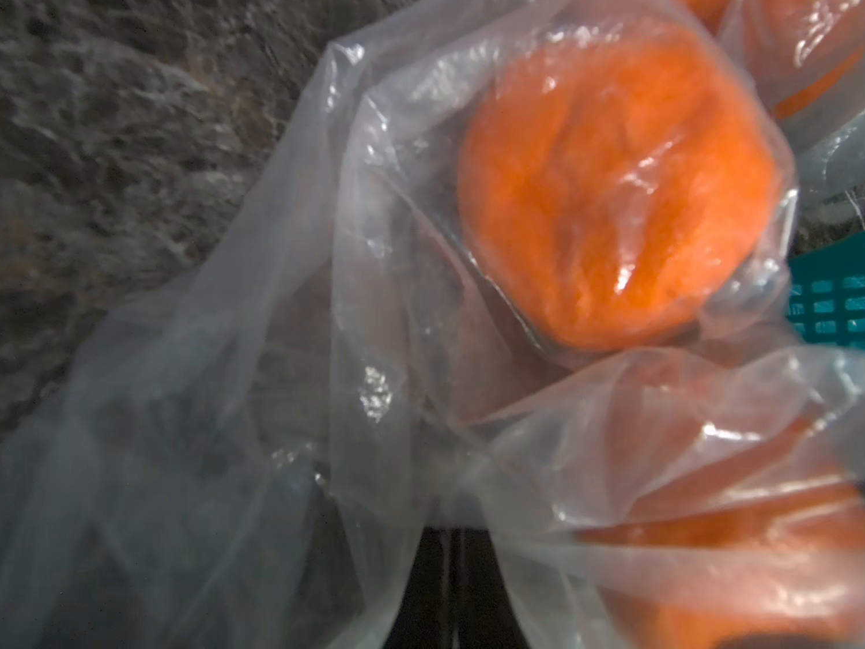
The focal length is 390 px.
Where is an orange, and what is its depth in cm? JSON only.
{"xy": [620, 177], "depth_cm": 7.1}
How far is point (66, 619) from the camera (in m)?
0.069
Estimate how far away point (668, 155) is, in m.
0.070
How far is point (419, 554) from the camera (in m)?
0.073
